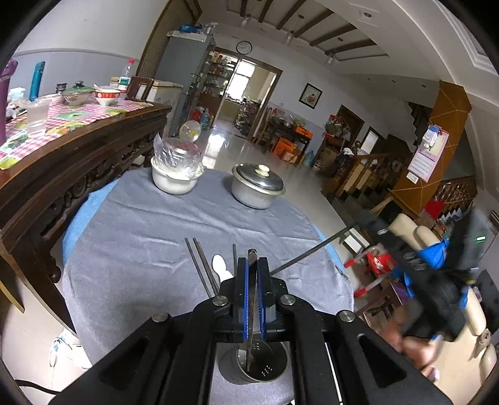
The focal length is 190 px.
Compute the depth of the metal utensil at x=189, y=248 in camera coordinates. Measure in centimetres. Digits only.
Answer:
44
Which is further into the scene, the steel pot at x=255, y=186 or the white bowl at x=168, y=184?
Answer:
steel pot
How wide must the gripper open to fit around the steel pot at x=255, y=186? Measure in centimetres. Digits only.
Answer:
20
